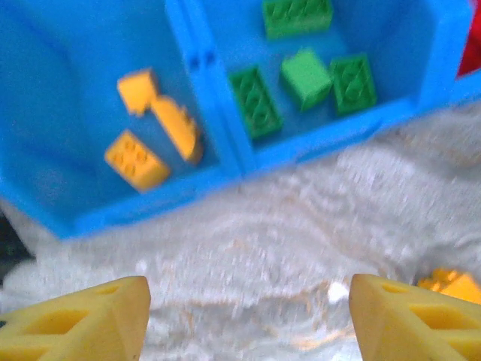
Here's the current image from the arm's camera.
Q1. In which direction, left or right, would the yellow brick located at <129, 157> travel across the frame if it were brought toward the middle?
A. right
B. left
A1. A.

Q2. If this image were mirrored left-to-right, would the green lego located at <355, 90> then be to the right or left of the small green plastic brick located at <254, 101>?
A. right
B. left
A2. B.

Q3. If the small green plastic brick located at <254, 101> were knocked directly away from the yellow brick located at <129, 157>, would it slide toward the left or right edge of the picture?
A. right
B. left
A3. A.

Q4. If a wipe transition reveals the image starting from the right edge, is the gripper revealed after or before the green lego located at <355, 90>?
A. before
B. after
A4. B.

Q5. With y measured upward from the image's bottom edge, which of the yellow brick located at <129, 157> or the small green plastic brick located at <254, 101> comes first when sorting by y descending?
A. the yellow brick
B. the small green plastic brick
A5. B.

